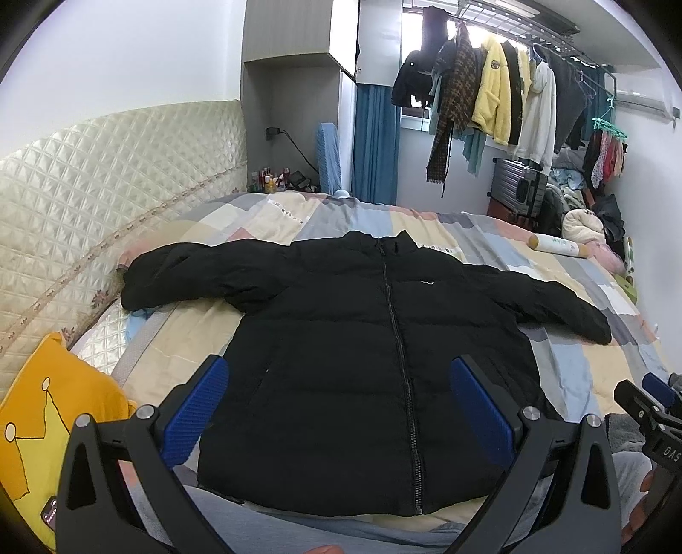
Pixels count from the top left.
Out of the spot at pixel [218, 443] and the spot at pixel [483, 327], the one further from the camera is the spot at pixel [483, 327].
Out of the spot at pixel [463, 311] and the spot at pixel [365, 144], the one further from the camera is the spot at pixel [365, 144].
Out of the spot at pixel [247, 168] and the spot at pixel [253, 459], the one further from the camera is the spot at pixel [247, 168].
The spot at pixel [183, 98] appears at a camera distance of 75.9 cm.
